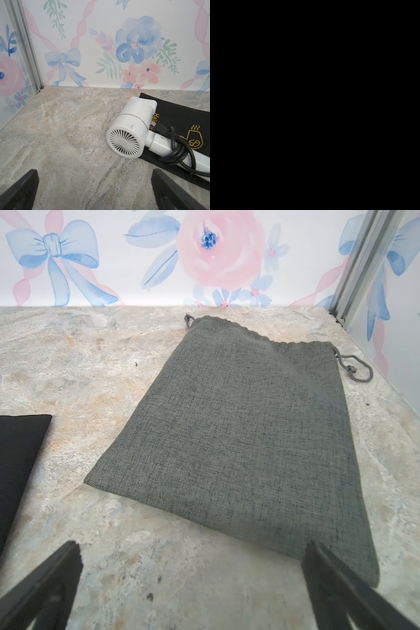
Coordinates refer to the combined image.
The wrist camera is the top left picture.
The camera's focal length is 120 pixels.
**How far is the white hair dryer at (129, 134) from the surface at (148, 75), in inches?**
13.6 inches

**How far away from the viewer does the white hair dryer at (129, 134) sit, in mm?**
194 millimeters

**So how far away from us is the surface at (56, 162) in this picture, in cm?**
21.3 centimeters

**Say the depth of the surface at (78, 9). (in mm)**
393 millimeters

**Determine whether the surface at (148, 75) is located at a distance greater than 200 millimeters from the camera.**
Yes

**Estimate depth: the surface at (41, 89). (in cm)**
46.1 centimeters

